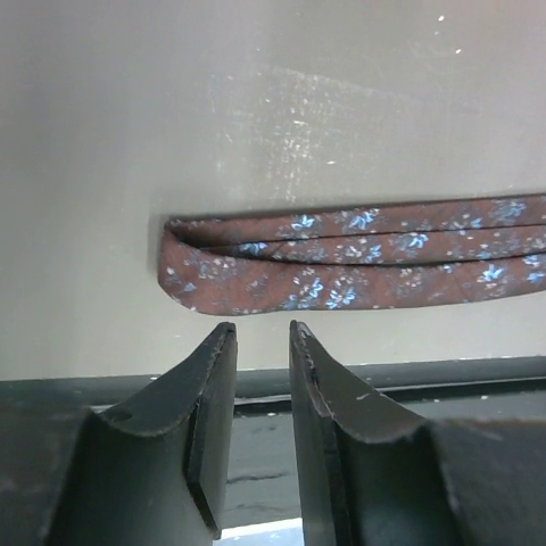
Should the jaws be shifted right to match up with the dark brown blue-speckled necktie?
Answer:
yes
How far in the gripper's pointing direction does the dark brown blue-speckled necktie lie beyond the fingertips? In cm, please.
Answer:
approximately 12.0 centimeters
